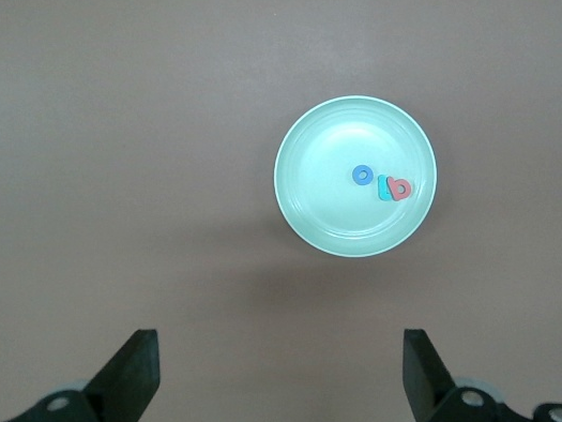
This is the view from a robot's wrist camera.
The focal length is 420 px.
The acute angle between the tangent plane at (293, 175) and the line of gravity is 62°.
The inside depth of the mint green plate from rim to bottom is 2 cm.
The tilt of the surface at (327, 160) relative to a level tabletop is 1°.
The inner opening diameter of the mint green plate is 19 cm.
